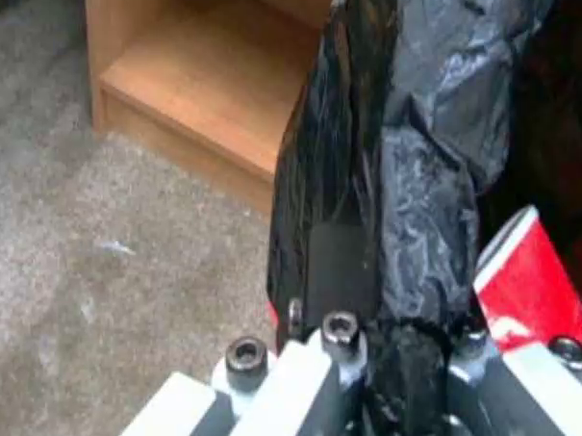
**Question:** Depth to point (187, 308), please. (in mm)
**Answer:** Approx. 548 mm

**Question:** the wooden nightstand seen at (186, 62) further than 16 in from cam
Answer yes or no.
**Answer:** Yes

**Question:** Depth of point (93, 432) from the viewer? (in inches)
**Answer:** Approx. 18.1 in

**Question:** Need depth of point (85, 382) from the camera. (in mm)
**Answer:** Approx. 482 mm

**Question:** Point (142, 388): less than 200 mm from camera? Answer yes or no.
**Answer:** No

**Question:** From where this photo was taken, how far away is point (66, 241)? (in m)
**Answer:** Approx. 0.562 m

